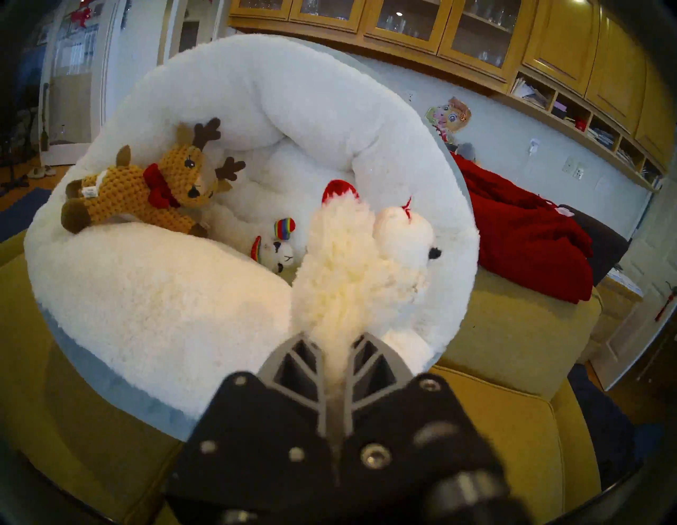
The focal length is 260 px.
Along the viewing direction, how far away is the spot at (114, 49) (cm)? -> roughly 187 centimeters
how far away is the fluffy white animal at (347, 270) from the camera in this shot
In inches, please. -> roughly 5 inches
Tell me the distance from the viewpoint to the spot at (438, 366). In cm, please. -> roughly 44 centimeters
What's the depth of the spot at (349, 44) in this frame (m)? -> roughly 1.32 meters
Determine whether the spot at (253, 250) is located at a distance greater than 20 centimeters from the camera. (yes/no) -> yes
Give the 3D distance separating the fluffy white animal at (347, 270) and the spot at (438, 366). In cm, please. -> roughly 41 centimeters
